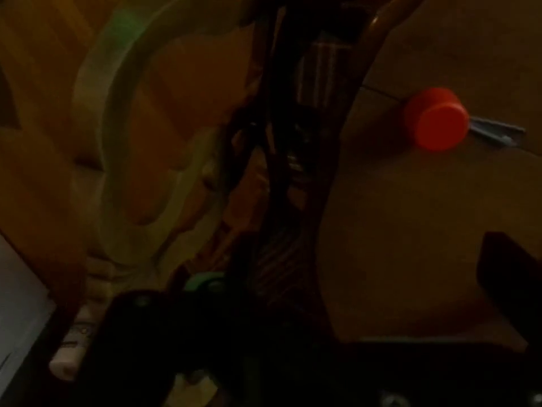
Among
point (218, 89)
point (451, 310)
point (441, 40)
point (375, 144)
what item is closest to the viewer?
point (441, 40)

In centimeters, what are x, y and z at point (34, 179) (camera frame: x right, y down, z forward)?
(-77.0, -7.8, 139.2)

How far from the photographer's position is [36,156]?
4.391 ft

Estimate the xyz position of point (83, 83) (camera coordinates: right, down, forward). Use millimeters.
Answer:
(-109, -69, 246)

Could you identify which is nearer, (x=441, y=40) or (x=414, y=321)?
(x=441, y=40)

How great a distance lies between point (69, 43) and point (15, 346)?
1064 mm

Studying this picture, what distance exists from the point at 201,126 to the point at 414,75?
937mm

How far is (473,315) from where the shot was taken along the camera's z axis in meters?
0.547

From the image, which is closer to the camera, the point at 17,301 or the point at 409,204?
the point at 409,204

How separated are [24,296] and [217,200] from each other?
4.484 feet

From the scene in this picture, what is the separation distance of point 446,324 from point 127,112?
1.627 ft

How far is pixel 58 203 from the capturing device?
1.441 m

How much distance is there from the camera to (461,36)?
0.349 meters

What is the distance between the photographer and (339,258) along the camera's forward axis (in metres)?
0.512

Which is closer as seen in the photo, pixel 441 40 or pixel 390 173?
pixel 441 40

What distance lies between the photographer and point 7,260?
5.015 feet

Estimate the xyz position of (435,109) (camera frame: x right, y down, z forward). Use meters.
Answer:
(0.144, -0.082, 0.356)

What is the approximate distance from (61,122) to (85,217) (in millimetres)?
1122

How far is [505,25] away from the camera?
0.341 meters

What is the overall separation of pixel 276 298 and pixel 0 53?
984 mm

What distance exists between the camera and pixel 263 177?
2.646 ft

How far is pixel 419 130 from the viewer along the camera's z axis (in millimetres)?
366

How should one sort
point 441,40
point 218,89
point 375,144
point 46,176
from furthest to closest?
point 46,176, point 218,89, point 375,144, point 441,40
